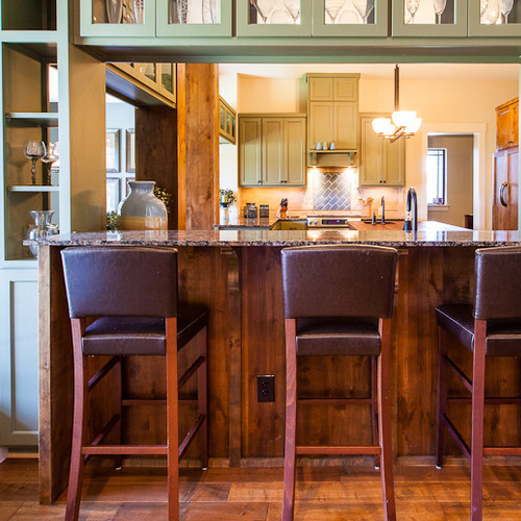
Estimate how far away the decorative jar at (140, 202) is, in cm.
233.2
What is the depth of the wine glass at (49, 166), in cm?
235.9
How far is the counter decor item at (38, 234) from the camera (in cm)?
225.0
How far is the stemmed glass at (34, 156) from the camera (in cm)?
223.8
